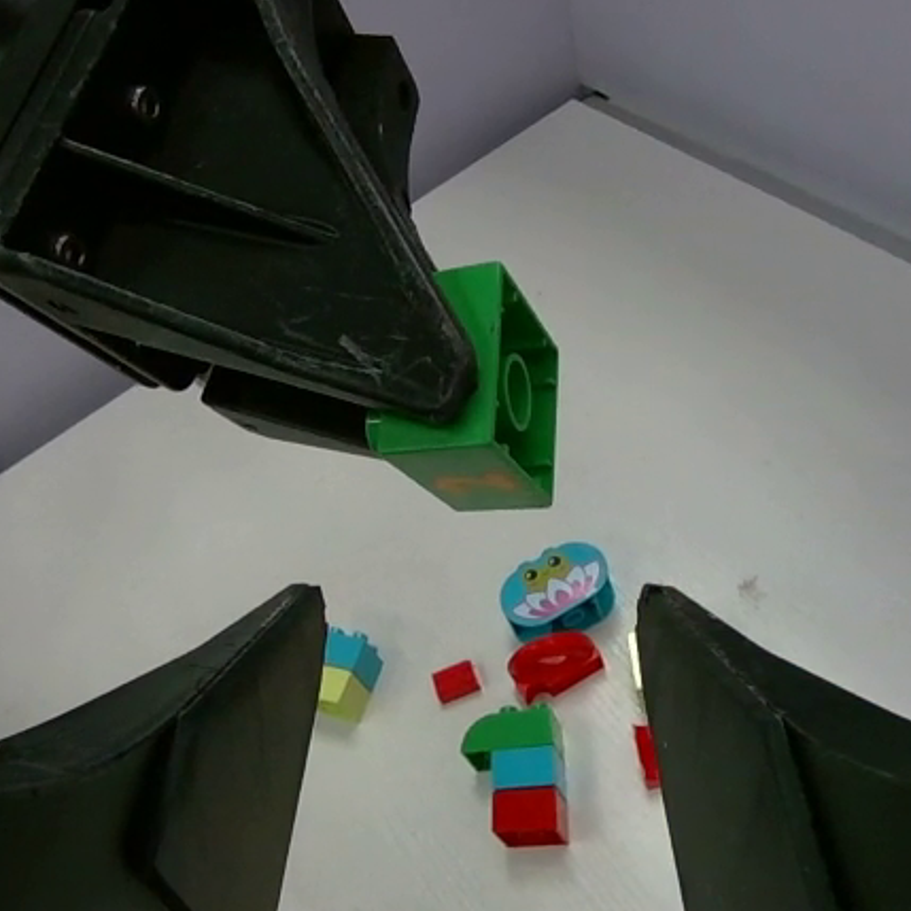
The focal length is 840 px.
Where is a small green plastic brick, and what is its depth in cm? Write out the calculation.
Position in the image: (534, 727)
Opposite edges: (461, 746), (560, 724)
Size in the image = √((560 − 461)² + (746 − 724)²) = 101 px
Physical size ≈ 5.1 cm
Distance from the camera = focal length × physical size ÷ size in the image = 840 × 5.1 ÷ 101 = 42.4 cm
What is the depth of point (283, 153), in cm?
14.0
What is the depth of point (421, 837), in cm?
42.8
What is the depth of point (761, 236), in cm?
62.1
